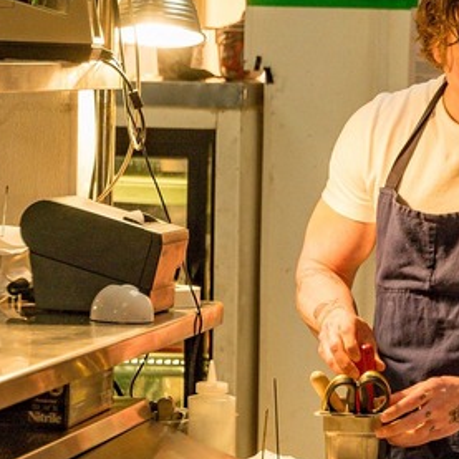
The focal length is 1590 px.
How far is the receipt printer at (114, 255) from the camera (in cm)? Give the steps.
Opposite edges: (20, 235), (188, 235)
Real size ~ 28.0 cm
Size in pixels = 188 - 20 = 168 px
Distance = focal length * real size / size in pixels = 1590 * 28.0 / 168 = 265.0 cm
